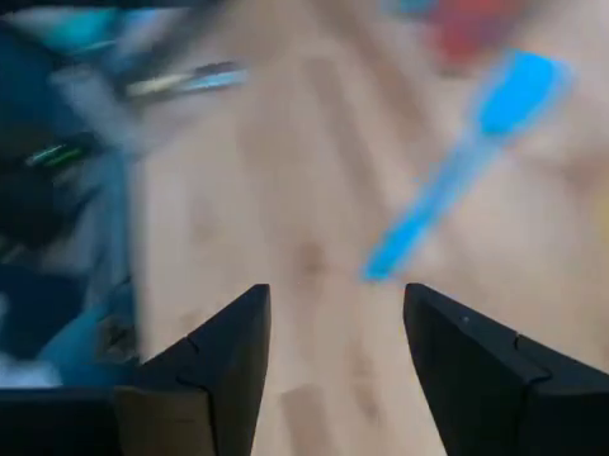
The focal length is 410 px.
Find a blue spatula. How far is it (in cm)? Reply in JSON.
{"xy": [527, 86], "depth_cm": 29.3}
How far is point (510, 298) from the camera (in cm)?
26.3
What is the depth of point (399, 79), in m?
0.364
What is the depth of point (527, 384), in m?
0.058
